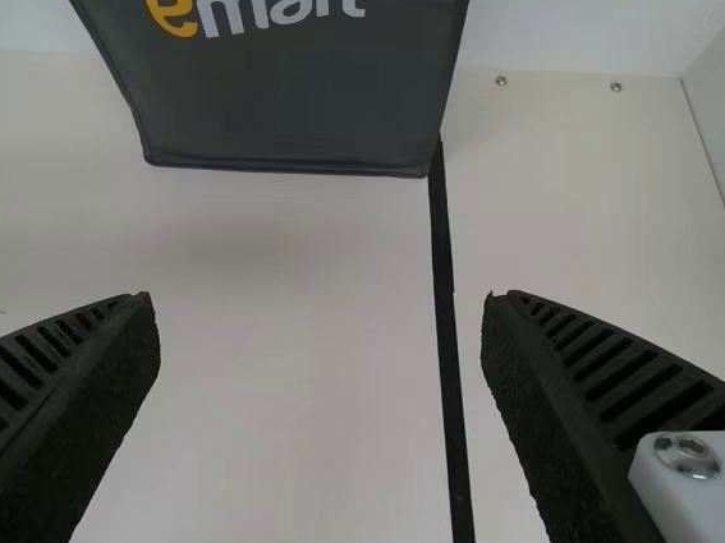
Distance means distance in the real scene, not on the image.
(1) If I drew a straight line from the spot at pixel (700,405) to the spot at pixel (101,37), how long would it be?
Solution: 43.5 cm.
(2) If I drew a straight line from the spot at pixel (707,528) to the spot at pixel (143,446), how long would it be?
Solution: 40.6 cm.
(3) If I drew a straight line from the spot at pixel (136,187) to the spot at pixel (60,229), how long would it be?
Solution: 8.0 cm.
(4) What distance separates the spot at pixel (129,252) from the camera?
Solution: 46.6 cm.
(5) I want the depth gap: how far behind the spot at pixel (101,37) is the spot at pixel (136,187)?
Solution: 12.0 cm.
(6) As seen in the photo, which lies farther from the camera: the spot at pixel (60,229) or the spot at pixel (143,446)?
Solution: The spot at pixel (60,229).
(7) is the spot at pixel (700,405) closer than 5.6 cm to the camera
Solution: Nope.
